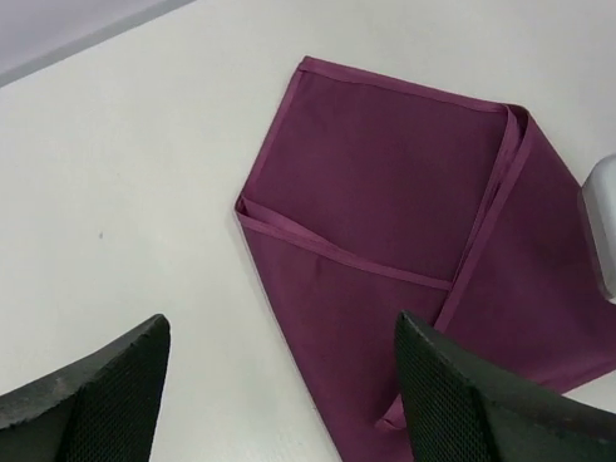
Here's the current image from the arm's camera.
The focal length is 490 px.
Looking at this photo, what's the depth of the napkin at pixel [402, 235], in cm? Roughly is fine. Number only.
39
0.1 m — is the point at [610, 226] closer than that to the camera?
No
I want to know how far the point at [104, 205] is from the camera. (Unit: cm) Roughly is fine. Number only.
42
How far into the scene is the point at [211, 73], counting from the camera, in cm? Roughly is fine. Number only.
46
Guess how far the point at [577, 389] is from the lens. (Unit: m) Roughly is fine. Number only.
0.34
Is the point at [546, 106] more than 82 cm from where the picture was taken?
No
